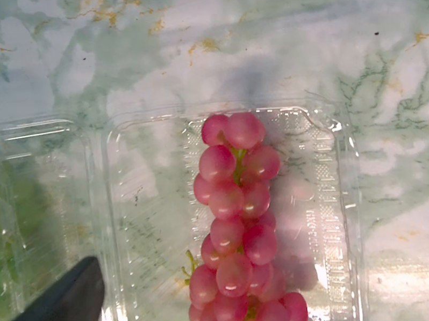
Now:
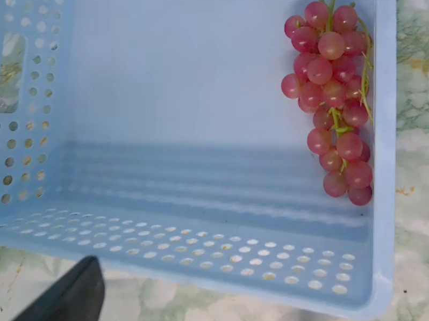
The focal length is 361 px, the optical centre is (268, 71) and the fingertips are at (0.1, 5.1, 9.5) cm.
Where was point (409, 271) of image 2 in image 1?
[384, 8]
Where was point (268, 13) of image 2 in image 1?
out of view
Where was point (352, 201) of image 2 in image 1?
out of view
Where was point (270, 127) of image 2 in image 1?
out of view
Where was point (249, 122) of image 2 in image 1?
out of view
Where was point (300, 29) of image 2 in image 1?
out of view
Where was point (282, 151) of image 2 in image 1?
out of view
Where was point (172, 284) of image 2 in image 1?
[89, 64]
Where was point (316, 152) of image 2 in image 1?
out of view
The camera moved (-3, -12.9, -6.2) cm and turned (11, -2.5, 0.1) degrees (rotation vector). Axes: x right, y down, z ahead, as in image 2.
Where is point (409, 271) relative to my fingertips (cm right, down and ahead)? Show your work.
Match in image 1: (384, 8)
Lens distortion: small, but non-square pixels can throw off triangulation
Depth ≈ 25.9 cm
Right of the camera ≈ 10.1 cm
Down from the camera ≈ 13.4 cm
From the fingertips = (right, down, depth) − fingertips = (10.1, 13.4, 25.9) − (0.1, 5.1, 9.5) = (10.0, 8.3, 16.4) cm
Between the fingers? no
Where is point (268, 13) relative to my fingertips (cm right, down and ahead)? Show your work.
Match in image 1: out of view, so can't triangulate
Depth ≈ 31.3 cm
Right of the camera ≈ 0.0 cm
Down from the camera ≈ -4.8 cm
From the fingertips = (right, down, depth) − fingertips = (0.0, -4.8, 31.3) − (0.1, 5.1, 9.5) = (-0.1, -9.9, 21.8) cm
Between the fingers? no
